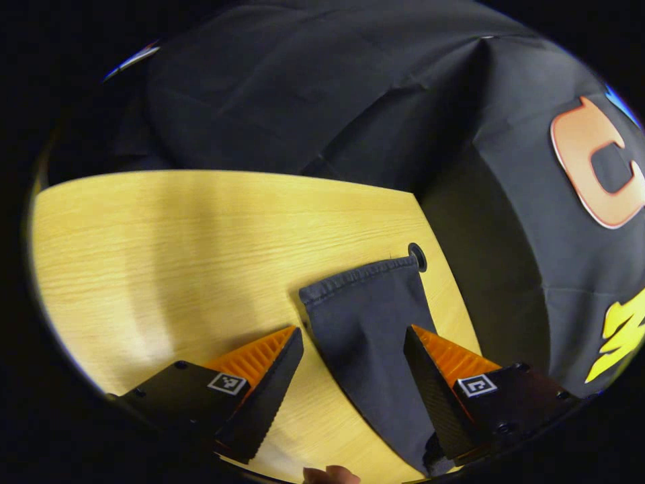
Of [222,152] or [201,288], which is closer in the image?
[201,288]

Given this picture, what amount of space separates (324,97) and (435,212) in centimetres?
36.5

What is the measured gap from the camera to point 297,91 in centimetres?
34.2

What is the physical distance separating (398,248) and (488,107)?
1.203ft

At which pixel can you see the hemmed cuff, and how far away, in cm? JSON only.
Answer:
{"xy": [361, 274], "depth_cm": 19.2}

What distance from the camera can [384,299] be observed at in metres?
0.197

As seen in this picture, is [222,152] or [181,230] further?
[222,152]

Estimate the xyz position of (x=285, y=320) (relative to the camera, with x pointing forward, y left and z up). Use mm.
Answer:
(144, 28, -63)

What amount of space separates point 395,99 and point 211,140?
0.429 meters

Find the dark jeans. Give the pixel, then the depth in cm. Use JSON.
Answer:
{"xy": [371, 316], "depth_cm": 17.8}

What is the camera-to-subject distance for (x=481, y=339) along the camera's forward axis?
333mm

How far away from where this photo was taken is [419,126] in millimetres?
368

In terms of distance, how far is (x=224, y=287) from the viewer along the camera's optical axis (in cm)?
13.1

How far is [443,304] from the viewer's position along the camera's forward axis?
295 millimetres

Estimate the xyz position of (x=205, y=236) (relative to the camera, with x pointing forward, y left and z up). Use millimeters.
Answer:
(138, 84, 4)

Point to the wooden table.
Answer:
[166,242]

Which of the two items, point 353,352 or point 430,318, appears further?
point 430,318

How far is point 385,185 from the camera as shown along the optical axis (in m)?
0.473

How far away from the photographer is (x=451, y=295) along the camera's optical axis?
329 millimetres

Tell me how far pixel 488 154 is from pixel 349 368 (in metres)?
0.420
